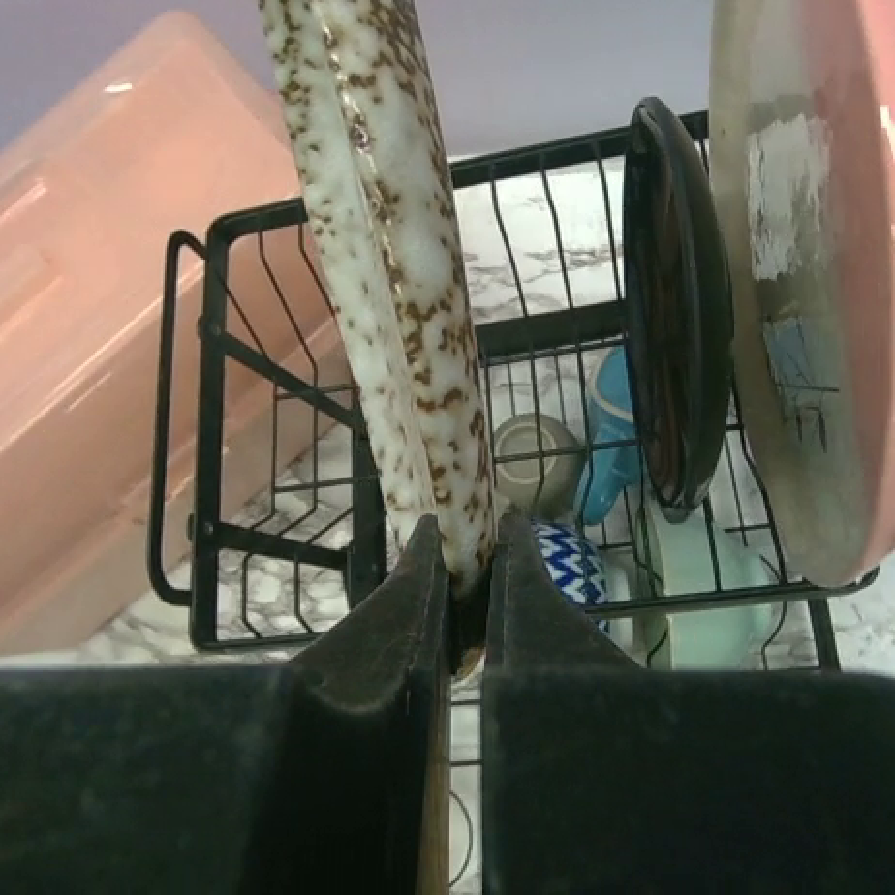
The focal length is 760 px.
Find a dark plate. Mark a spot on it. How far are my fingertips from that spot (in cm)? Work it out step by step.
Where the fingertips would meet: pixel (481, 535), depth ≈ 14.9 cm
Dark plate: pixel (673, 173), depth ≈ 22.9 cm
Ahead = object depth − fingertip depth = 22.9 − 14.9 = 8.0 cm
Right of the fingertips ≈ 5.5 cm
Down from the fingertips ≈ -9.9 cm
Straight-line distance = √(ahead² + right² + down²) = √(8.0² + 5.5² + (-9.9)²) = 13.9 cm
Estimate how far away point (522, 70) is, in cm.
56.0
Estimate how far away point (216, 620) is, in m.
0.316
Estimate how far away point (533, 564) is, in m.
0.115
